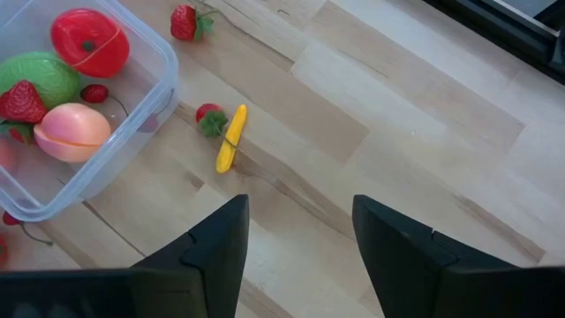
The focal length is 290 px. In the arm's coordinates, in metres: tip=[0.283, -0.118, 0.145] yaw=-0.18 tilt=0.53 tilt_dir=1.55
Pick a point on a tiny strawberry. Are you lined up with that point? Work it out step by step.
Tiny strawberry: at (22, 106)
Spot straight below the gripper: (309, 206)
Error right in the image ≈ -0.234 m
Error up in the image ≈ 0.081 m
Image right, in the arm's axes = (cos(yaw), sin(yaw)) = (cos(-0.18), sin(-0.18)) = (0.984, -0.179)
Image up, in the arm's axes = (-sin(yaw), cos(yaw)) = (0.179, 0.984)
Move = error right · image right + error up · image up = -0.234 · (0.984, -0.179) + 0.081 · (0.179, 0.984) = (-0.216, 0.122) m
Target = tip + move = (0.283, -0.118) + (-0.216, 0.122) = (0.067, 0.004) m
Length of the move = √((-0.216)² + 0.122²) = 0.248 m
Lined up (within 0.02 m)? 0.248 ≥ 0.02, so no
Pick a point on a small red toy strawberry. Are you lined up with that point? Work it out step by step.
Small red toy strawberry: at (191, 23)
Spot straight below the gripper: (309, 206)
Error right in the image ≈ -0.108 m
Error up in the image ≈ 0.169 m
Image right, in the arm's axes = (cos(yaw), sin(yaw)) = (cos(-0.18), sin(-0.18)) = (0.984, -0.179)
Image up, in the arm's axes = (-sin(yaw), cos(yaw)) = (0.179, 0.984)
Move = error right · image right + error up · image up = -0.108 · (0.984, -0.179) + 0.169 · (0.179, 0.984) = (-0.076, 0.186) m
Target = tip + move = (0.283, -0.118) + (-0.076, 0.186) = (0.207, 0.068) m
Length of the move = √((-0.076)² + 0.186²) = 0.201 m
Lined up (within 0.02 m)? 0.201 ≥ 0.02, so no
